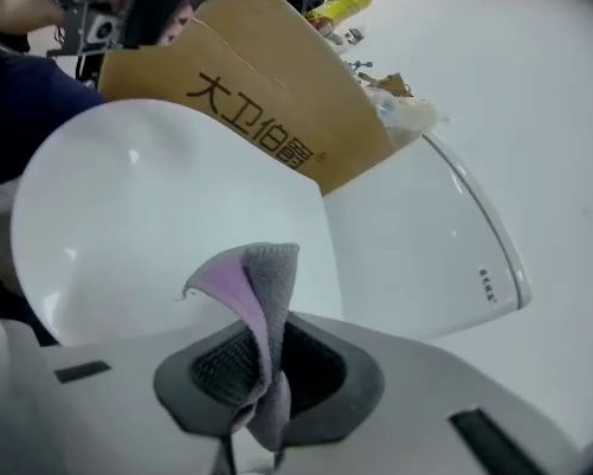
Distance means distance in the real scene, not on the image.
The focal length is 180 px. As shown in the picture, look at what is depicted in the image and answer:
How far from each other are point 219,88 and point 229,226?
0.311m

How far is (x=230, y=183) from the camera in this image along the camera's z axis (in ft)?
0.769

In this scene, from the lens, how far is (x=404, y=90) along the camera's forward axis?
1.378 feet

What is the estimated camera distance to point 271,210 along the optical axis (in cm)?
27.4

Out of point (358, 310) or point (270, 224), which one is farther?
point (358, 310)

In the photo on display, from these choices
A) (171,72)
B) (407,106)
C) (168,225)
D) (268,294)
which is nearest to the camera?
(268,294)

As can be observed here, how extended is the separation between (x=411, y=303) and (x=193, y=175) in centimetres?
36.3

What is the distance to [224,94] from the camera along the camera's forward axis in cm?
29.0

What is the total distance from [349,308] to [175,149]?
38.0 cm

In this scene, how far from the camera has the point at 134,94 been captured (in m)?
0.223

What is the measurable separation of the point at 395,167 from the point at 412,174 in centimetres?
4.2

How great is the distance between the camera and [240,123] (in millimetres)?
356

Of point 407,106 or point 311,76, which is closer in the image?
point 311,76

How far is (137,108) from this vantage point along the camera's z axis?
0.144 meters

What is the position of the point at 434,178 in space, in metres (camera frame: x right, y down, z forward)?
(0.250, -0.100, 0.275)

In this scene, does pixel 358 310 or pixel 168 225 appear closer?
pixel 168 225

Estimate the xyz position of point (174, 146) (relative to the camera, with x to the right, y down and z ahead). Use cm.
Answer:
(-15.7, -11.9, 18.3)

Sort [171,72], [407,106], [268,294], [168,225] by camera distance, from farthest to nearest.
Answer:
[407,106] > [171,72] > [168,225] > [268,294]

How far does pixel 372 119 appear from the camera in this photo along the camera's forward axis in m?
0.376

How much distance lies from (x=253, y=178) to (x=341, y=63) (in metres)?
0.291

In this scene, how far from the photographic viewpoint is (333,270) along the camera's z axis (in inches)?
12.26

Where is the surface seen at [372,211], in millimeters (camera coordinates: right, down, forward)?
(154, -51, 354)

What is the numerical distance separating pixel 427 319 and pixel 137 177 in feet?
1.373
